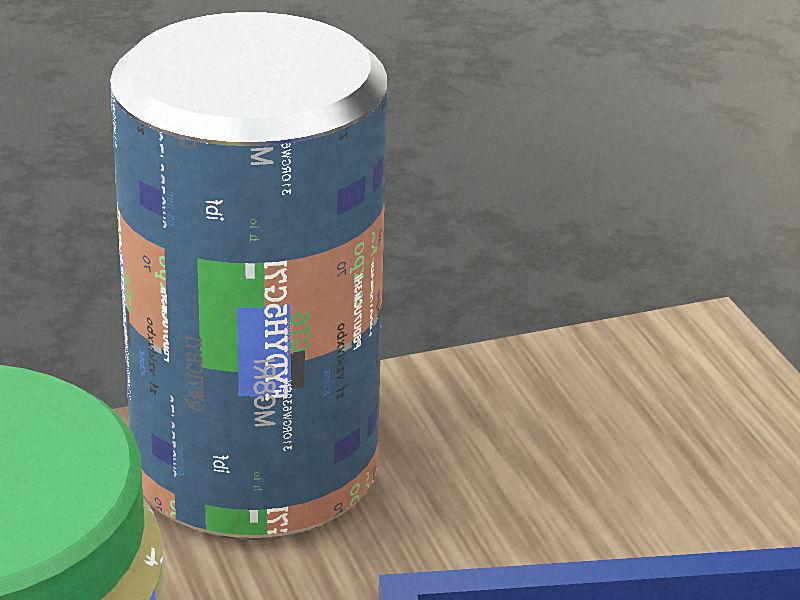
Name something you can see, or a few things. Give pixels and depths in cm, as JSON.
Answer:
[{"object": "can", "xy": [252, 268], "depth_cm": 46.9}]

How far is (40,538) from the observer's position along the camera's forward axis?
322mm

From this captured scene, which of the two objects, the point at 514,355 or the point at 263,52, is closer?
the point at 263,52

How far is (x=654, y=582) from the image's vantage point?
1.337ft

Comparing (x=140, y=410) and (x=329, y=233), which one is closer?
(x=329, y=233)

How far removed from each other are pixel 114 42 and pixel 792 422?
1.082 ft

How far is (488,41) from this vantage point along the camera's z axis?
0.782 meters

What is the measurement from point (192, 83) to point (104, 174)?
22.3cm

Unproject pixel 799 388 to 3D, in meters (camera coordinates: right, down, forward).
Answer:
(0.116, 0.026, 0.583)

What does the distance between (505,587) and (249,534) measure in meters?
0.123

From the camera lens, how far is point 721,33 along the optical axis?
0.794m

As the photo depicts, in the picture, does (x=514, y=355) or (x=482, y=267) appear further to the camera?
(x=482, y=267)

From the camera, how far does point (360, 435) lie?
51.4 centimetres

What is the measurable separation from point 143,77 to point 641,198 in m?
0.255

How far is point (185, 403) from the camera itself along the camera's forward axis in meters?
0.494

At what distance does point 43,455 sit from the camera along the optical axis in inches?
13.41

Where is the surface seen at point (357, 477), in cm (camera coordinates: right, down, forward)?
(-1.1, 4.6, 52.0)

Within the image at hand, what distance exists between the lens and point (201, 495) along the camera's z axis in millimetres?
507
